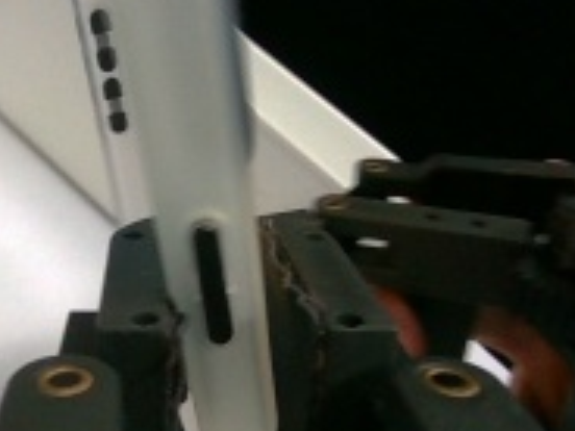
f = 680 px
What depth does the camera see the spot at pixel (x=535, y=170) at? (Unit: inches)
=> 7.0
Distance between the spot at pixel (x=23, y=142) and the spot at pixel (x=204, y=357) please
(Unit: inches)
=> 11.8
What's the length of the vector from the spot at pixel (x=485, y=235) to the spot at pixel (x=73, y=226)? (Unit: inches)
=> 8.4
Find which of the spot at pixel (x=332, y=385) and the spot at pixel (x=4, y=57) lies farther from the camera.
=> spot at pixel (x=4, y=57)
